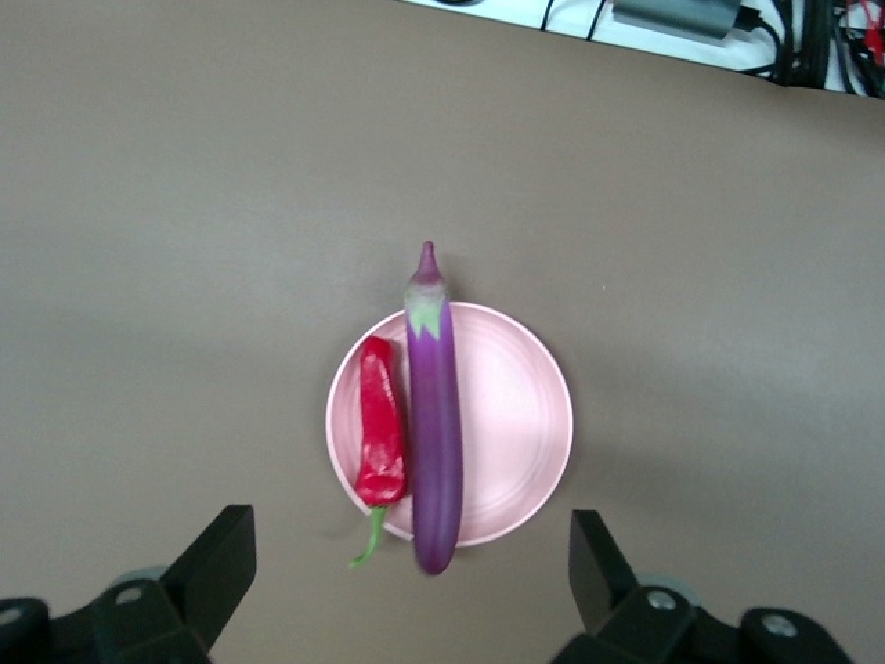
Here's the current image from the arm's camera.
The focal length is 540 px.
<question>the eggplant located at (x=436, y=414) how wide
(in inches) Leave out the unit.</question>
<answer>1.4</answer>
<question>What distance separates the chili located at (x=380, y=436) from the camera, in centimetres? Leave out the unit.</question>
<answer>42.5</answer>
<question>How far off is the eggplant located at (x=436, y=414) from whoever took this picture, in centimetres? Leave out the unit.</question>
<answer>39.1</answer>
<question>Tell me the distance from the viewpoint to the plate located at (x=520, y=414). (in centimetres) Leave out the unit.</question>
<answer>44.9</answer>
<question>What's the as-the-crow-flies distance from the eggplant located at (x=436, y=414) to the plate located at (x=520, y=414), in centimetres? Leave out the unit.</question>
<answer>9.1</answer>
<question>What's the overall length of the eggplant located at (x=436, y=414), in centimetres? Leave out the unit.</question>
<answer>25.6</answer>
